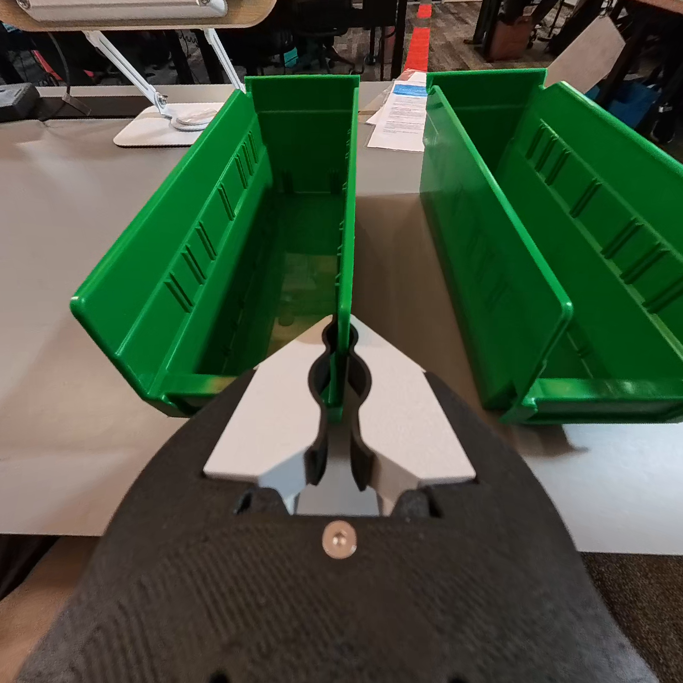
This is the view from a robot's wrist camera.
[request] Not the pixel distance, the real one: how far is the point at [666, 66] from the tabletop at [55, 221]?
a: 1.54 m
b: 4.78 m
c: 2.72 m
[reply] c
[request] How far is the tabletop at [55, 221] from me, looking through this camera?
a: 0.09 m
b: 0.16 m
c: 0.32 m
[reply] c
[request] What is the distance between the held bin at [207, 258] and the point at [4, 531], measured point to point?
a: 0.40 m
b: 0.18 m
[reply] b
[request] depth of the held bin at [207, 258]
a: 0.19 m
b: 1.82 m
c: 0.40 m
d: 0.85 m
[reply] a
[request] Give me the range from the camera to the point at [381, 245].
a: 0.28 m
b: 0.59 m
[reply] a
